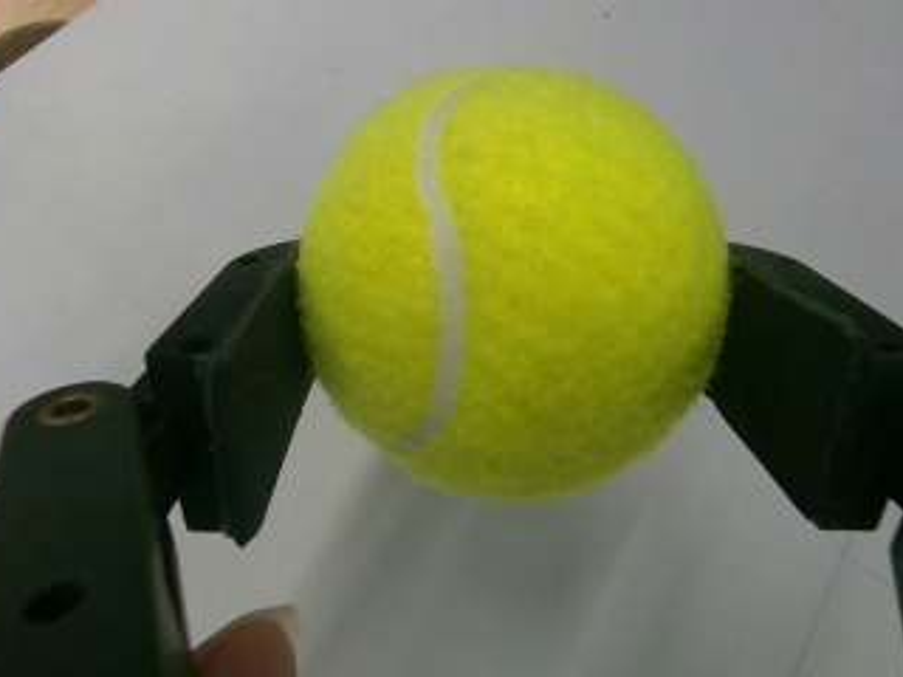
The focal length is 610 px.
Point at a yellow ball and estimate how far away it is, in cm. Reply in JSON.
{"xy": [512, 283], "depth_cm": 8.1}
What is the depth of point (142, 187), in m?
0.194
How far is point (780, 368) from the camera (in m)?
0.090
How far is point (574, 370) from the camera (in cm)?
8.4
